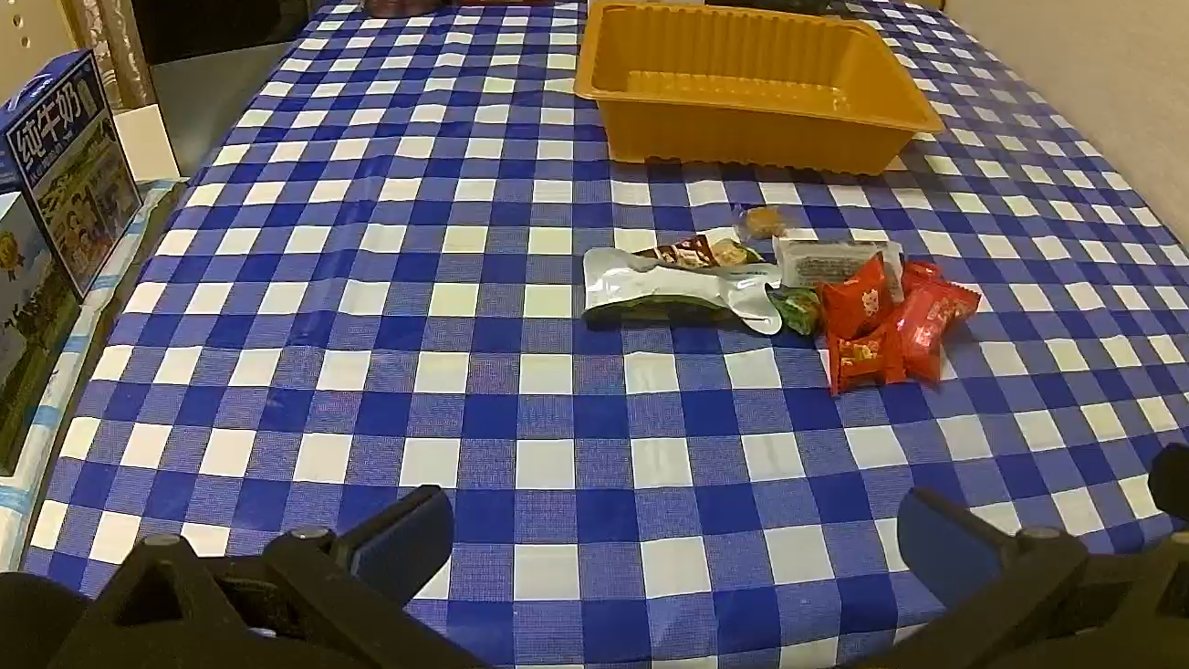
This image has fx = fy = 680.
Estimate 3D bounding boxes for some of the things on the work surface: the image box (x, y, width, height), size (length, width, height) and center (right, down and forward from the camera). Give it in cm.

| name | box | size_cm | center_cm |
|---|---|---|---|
| red candy wrapper | [827, 317, 79, 78] | [4.5, 2.7, 1.9] | [14.8, 1.4, 35.3] |
| green wrapped candy | [768, 287, 53, 50] | [2.9, 2.6, 1.8] | [11.5, -1.0, 37.5] |
| silver snack packet | [583, 247, 200, 89] | [11.1, 4.2, 1.6] | [5.0, -2.3, 38.8] |

